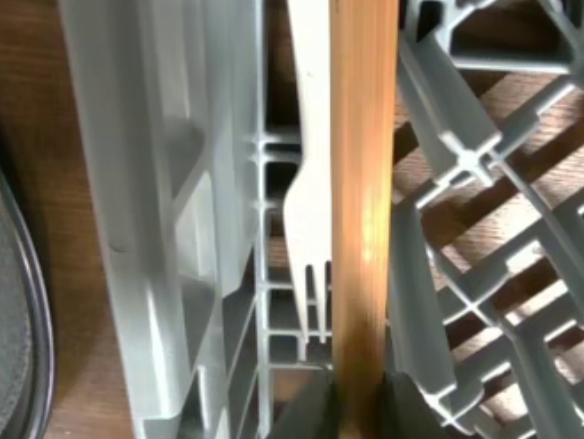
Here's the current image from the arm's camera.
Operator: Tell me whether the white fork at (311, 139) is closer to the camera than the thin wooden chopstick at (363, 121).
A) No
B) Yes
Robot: A
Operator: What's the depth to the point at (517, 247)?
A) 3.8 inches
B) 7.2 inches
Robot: B
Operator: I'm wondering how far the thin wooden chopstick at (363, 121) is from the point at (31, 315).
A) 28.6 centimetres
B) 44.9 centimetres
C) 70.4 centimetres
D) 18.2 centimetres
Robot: D
